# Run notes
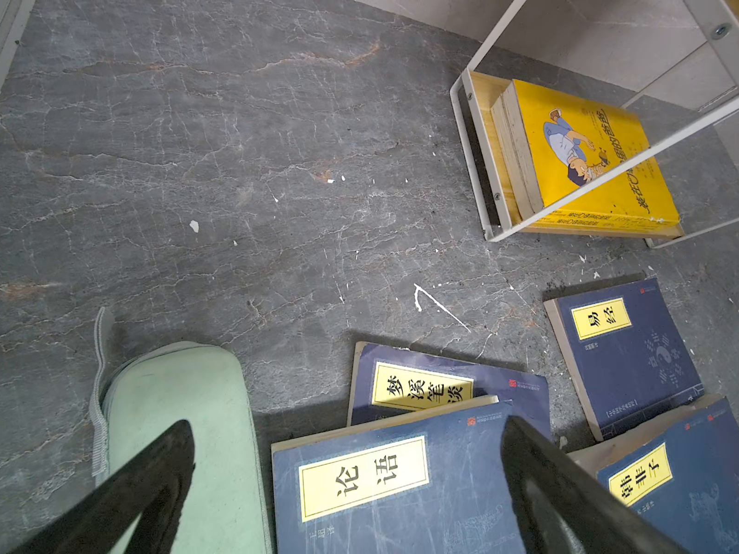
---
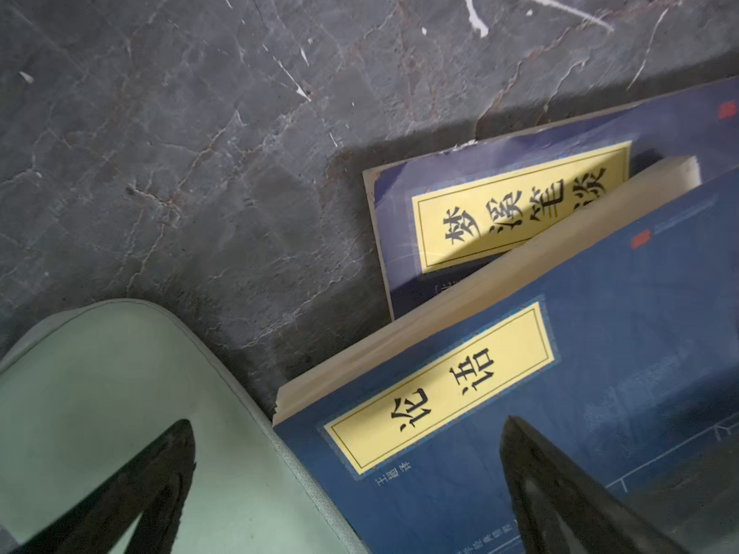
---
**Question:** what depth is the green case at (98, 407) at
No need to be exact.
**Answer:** 4in

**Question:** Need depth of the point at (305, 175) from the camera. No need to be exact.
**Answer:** 5in

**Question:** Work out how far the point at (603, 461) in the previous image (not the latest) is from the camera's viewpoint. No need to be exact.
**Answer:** 11in

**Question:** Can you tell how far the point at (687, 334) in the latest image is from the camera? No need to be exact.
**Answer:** 6in

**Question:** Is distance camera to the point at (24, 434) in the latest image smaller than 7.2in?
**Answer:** yes

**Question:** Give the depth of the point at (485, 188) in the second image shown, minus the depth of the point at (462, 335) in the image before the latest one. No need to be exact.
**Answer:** -7in

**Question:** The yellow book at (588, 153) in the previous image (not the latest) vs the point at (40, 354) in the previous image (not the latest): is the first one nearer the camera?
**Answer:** no

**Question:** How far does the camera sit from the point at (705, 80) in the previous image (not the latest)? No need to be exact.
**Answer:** 25in

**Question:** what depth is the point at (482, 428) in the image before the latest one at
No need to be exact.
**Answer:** 10in

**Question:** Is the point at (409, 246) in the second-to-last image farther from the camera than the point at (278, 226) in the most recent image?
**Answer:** yes

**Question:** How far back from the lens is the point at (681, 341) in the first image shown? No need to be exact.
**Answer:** 16in

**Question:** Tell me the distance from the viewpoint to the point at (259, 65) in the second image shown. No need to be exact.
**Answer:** 4in

